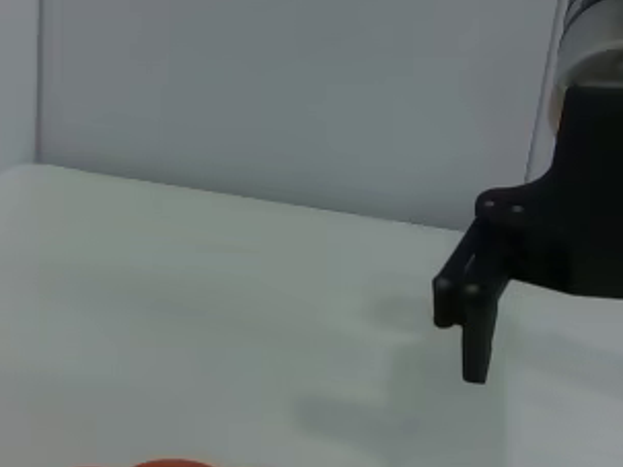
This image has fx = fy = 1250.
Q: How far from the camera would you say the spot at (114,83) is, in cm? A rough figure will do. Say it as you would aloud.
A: Ninety-eight centimetres.
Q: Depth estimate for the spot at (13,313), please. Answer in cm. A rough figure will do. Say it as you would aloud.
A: Sixty-nine centimetres.
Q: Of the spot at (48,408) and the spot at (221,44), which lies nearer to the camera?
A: The spot at (48,408).
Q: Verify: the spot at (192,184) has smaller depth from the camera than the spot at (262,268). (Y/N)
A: N.
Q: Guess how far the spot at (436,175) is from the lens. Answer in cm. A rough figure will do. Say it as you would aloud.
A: Ninety-five centimetres.
